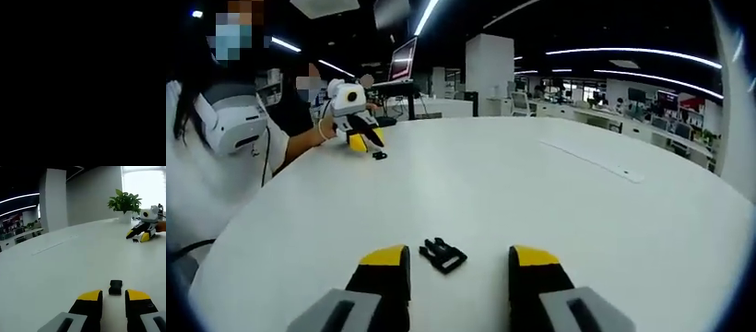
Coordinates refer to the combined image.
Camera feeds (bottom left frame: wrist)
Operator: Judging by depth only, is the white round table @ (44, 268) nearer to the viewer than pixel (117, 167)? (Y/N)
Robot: Y
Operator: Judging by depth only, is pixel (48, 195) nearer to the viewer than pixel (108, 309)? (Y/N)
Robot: N
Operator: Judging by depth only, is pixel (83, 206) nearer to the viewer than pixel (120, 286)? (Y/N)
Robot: N
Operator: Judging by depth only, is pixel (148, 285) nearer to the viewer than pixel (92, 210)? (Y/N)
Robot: Y
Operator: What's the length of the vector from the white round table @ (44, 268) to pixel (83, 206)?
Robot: It comes to 296.6 cm.
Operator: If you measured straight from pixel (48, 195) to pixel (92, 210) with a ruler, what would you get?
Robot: I get 143.9 cm.
